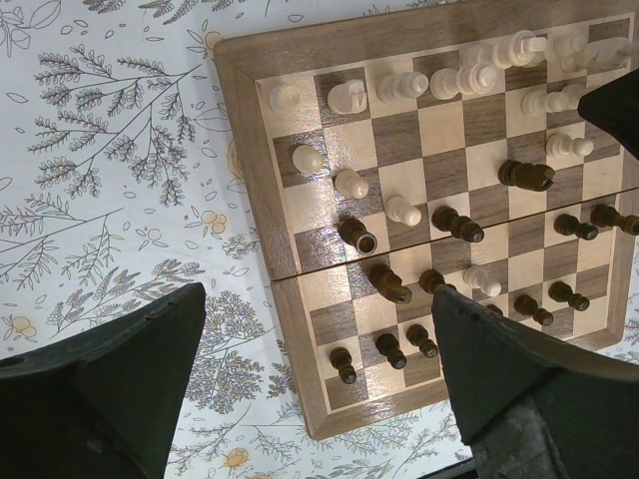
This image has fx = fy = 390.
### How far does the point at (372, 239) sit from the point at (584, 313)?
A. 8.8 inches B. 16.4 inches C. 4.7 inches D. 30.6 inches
A. 8.8 inches

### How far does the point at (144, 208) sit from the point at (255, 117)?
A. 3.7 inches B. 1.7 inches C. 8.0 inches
A. 3.7 inches

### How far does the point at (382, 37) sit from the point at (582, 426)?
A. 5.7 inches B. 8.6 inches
B. 8.6 inches

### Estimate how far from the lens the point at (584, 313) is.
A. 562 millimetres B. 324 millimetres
B. 324 millimetres

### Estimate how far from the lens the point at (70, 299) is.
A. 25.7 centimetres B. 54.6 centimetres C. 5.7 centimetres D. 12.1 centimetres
A. 25.7 centimetres

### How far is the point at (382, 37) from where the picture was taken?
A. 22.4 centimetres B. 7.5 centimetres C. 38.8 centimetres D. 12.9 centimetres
A. 22.4 centimetres

